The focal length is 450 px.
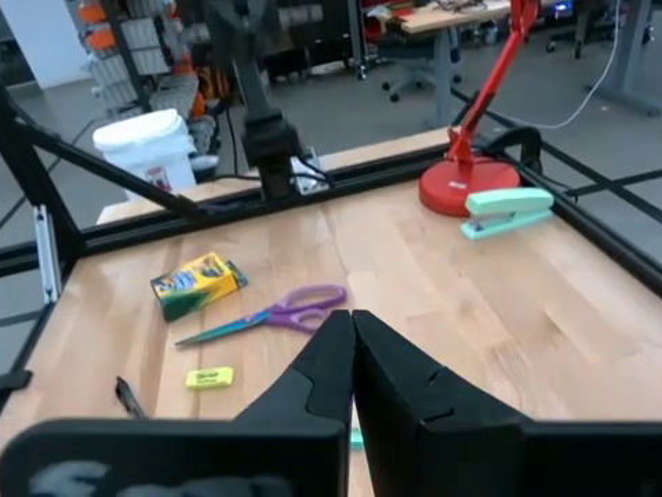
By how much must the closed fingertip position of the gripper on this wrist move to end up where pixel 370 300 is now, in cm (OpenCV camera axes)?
(4.2, 4.3, 43.2)

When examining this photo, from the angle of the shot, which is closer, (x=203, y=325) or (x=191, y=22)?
(x=191, y=22)

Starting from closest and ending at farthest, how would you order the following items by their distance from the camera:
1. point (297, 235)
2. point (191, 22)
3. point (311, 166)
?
point (191, 22) < point (297, 235) < point (311, 166)

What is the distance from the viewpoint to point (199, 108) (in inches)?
122.87

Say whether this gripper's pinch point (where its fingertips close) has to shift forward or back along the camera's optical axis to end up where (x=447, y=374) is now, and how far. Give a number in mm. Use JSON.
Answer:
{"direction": "back", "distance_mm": 37}

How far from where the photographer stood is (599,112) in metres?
2.829

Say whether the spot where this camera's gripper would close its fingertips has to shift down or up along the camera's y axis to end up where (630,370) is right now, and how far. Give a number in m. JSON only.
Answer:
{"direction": "down", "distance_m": 0.091}

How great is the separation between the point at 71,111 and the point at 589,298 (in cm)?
500.1

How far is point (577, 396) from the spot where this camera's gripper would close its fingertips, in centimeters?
37.6

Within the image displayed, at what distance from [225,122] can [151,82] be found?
0.983 meters

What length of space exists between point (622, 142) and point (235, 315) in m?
2.628

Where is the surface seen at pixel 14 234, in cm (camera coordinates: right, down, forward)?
(-197.4, -9.1, 264.9)

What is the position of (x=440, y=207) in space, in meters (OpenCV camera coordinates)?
(0.159, -0.060, 0.662)

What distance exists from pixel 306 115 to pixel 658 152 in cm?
225.5

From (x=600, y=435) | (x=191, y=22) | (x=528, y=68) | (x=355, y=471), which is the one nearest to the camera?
(x=600, y=435)

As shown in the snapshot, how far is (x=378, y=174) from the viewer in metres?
0.767

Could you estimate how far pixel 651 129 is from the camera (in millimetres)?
2541

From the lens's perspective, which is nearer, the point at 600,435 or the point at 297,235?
the point at 600,435

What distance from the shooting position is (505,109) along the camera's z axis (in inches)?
121.45

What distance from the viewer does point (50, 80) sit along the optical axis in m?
4.831

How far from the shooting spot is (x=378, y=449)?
0.080m

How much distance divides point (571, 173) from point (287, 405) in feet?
8.481

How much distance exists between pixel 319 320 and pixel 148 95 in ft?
7.828

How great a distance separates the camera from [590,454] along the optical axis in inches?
1.42

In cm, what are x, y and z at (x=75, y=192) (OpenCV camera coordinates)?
(-171.6, -37.5, 288.1)

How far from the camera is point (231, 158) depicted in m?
2.967

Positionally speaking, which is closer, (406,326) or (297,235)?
(406,326)
